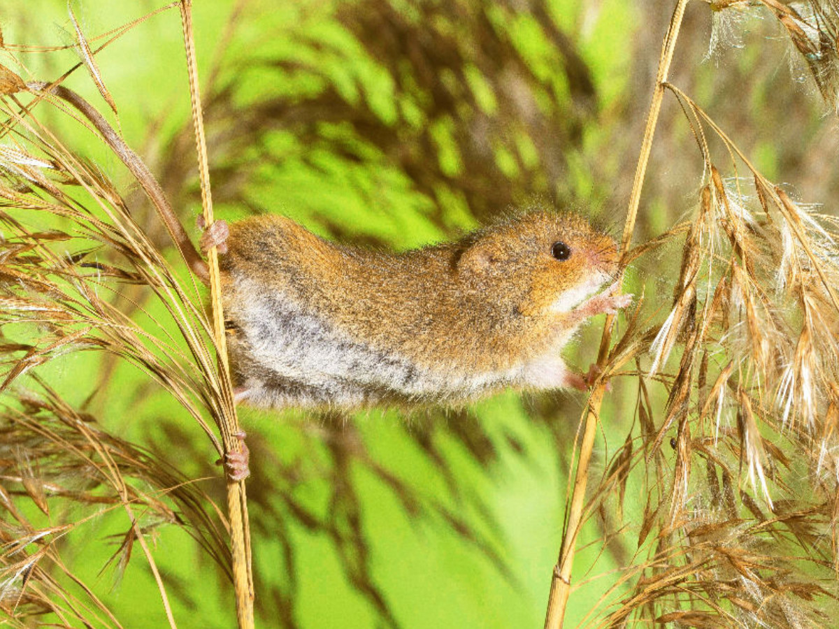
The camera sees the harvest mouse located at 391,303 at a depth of 17.0 cm.
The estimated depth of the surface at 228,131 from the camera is 19.1 cm.
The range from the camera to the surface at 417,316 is 17.0 cm.
